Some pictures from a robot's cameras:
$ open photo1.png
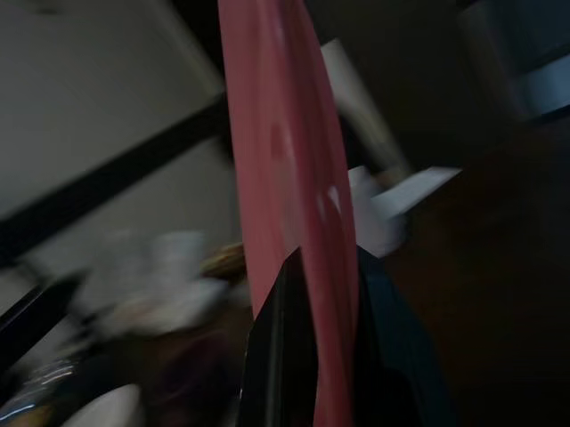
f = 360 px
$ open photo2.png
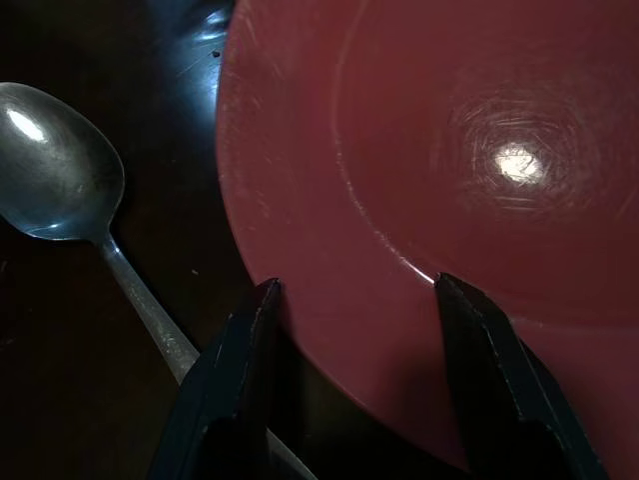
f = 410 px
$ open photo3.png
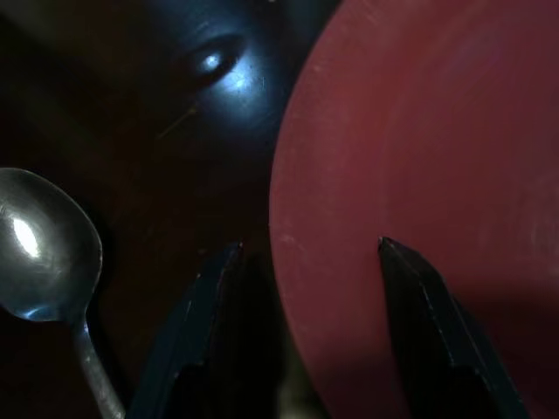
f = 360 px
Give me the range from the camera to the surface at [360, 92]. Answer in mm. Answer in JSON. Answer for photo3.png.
{"answer_mm": 110}
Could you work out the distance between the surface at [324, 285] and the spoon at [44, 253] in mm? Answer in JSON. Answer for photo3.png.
{"answer_mm": 96}
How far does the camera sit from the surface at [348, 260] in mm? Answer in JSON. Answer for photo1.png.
{"answer_mm": 72}
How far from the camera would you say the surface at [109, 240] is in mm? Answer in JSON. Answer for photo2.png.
{"answer_mm": 131}
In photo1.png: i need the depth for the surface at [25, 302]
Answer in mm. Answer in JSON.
{"answer_mm": 227}
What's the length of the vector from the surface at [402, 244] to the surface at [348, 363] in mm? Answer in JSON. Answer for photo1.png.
{"answer_mm": 472}
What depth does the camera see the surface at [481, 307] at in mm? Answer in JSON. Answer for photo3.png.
{"answer_mm": 91}
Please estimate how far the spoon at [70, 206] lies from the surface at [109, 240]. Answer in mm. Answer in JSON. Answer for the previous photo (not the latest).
{"answer_mm": 15}
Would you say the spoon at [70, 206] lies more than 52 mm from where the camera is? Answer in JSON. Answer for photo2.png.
{"answer": true}
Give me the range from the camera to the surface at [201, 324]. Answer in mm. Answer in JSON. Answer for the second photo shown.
{"answer_mm": 122}
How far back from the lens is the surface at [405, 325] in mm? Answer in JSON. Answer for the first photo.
{"answer_mm": 67}
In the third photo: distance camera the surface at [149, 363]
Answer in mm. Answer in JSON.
{"answer_mm": 63}
